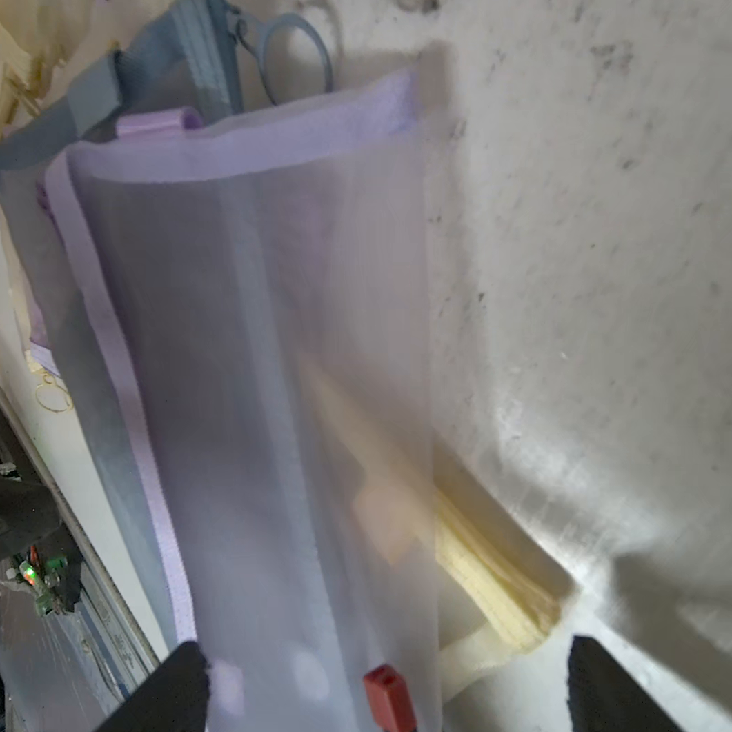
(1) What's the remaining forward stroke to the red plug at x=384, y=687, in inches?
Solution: 0.6 in
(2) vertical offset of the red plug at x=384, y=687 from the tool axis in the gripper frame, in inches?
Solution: down: 1.1 in
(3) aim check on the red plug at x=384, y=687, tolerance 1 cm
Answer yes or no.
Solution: no
